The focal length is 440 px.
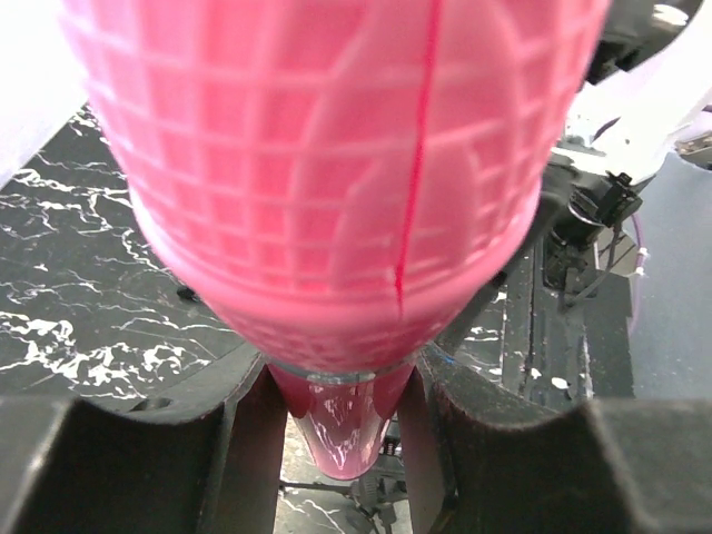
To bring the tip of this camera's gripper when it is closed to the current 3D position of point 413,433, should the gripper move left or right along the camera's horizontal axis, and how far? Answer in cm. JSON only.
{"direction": "right", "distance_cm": 1.8}

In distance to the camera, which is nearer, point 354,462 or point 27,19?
point 354,462

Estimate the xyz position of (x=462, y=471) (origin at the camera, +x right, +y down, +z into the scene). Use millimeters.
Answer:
(16, 29, 62)

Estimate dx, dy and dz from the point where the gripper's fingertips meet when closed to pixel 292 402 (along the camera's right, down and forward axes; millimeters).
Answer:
(-12, 15, -39)

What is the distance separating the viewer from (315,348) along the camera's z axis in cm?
6.8

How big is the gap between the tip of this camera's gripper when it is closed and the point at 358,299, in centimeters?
9.2

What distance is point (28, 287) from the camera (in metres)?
0.52

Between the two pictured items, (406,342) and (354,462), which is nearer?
(406,342)

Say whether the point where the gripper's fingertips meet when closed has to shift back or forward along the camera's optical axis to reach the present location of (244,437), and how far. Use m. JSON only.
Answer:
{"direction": "back", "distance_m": 0.071}

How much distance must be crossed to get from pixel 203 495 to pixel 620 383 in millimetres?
565

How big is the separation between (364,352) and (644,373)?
0.58 metres

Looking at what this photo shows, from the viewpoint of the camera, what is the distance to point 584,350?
525 millimetres

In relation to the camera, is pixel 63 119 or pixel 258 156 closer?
pixel 258 156

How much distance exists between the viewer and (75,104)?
27.55 inches

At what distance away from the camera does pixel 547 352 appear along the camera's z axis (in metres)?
0.52

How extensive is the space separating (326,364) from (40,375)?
51.6 centimetres

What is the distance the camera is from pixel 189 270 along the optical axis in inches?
2.43

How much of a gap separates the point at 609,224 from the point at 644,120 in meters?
0.13

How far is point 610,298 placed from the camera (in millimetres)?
569

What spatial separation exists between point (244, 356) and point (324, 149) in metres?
0.07

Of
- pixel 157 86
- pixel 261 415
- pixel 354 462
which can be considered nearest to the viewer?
pixel 157 86

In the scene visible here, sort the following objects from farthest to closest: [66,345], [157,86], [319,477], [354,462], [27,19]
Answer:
[27,19] → [66,345] → [319,477] → [354,462] → [157,86]

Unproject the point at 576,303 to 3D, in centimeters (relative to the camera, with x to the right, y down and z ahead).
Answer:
(29.7, 4.2, 56.2)

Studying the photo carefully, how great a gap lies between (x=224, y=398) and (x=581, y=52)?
0.07 meters

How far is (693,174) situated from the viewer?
0.72 meters

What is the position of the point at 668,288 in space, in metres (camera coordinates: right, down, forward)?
(0.435, 0.024, 0.585)

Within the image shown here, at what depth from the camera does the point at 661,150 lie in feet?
1.45
